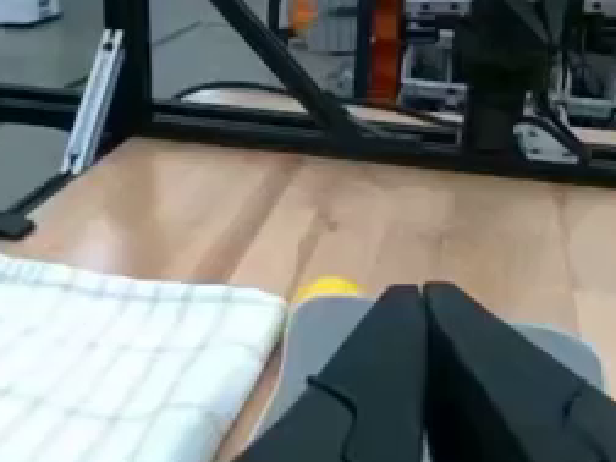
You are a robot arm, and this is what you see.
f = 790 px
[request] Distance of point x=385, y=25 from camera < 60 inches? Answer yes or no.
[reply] no
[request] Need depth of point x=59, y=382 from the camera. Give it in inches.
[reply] 15.7
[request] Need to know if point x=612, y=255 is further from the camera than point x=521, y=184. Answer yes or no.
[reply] no
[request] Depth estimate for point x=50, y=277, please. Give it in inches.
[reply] 19.4
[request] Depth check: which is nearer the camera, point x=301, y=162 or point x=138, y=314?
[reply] point x=138, y=314
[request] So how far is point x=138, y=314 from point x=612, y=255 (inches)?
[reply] 13.6
